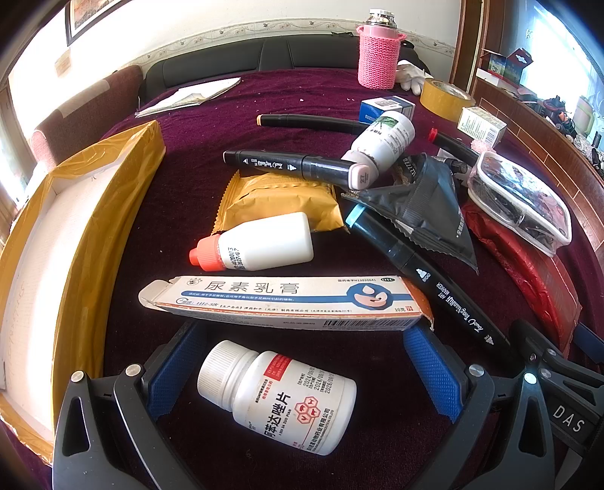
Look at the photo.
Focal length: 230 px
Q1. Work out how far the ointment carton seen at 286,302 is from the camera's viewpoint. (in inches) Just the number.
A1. 3.5

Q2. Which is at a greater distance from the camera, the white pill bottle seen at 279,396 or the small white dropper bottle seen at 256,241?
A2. small white dropper bottle

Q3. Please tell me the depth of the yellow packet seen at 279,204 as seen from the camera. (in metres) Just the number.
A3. 0.126

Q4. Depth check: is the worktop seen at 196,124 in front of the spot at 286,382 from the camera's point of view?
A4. Nope

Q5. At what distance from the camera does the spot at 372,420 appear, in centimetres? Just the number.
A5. 8.3

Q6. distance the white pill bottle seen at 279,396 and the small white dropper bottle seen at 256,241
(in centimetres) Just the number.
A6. 7.2

